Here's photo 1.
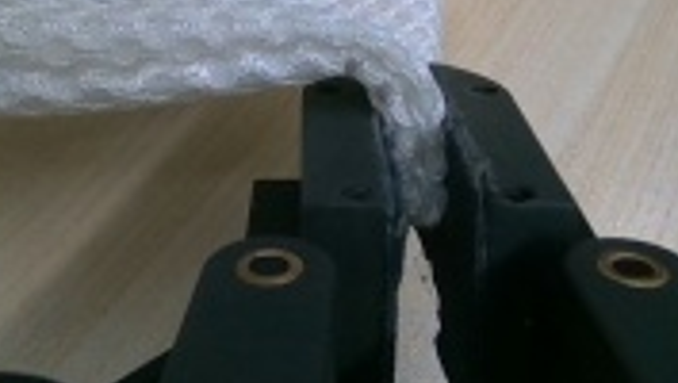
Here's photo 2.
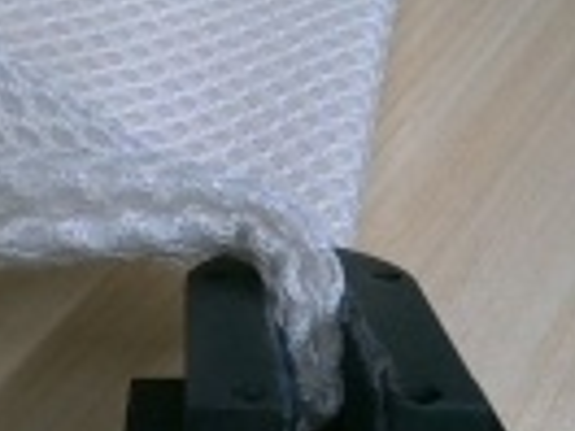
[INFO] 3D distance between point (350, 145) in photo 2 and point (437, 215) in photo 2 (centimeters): 1.8
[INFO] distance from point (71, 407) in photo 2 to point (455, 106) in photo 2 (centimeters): 8.4
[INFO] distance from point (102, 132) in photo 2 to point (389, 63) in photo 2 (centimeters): 6.7
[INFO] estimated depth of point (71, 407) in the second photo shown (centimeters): 11.9
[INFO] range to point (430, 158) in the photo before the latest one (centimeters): 9.3
